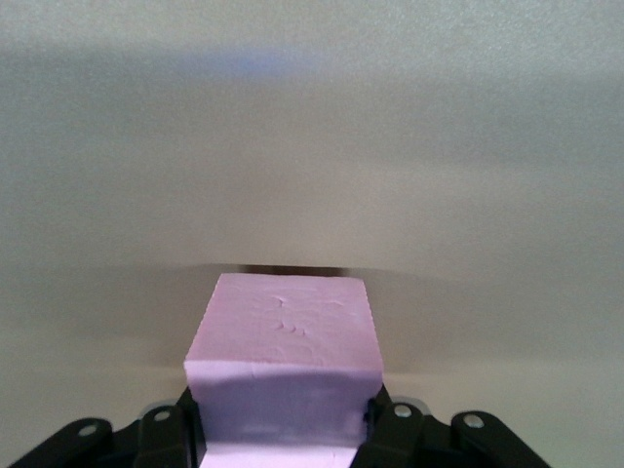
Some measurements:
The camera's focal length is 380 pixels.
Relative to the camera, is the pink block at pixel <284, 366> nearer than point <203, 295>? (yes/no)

Yes

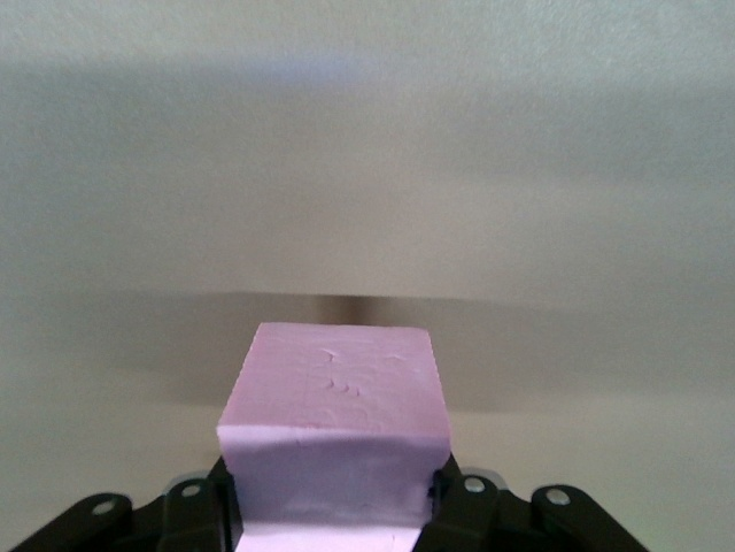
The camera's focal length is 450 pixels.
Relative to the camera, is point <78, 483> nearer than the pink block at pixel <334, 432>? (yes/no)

No

